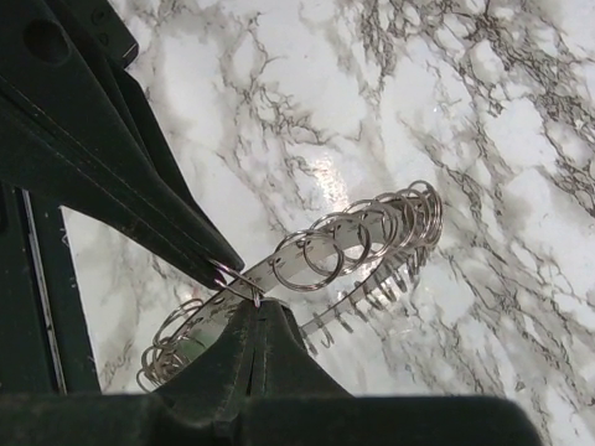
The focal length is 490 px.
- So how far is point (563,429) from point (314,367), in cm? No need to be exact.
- 28 centimeters
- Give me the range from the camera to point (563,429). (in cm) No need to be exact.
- 30 centimeters
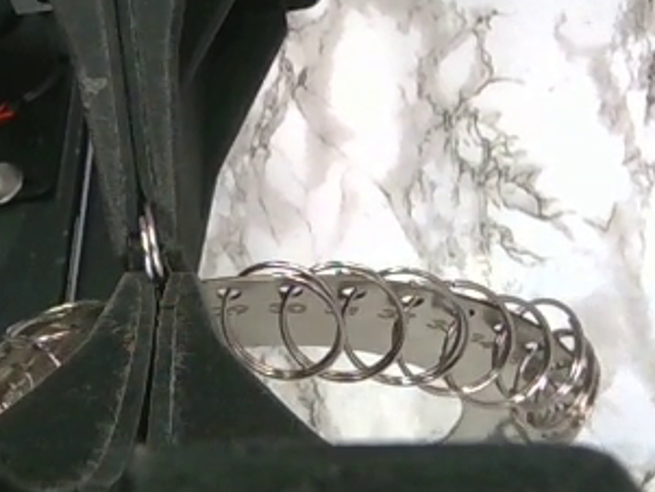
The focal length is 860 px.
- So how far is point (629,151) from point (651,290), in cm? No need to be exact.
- 8 centimeters
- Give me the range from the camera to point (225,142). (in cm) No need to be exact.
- 18 centimeters
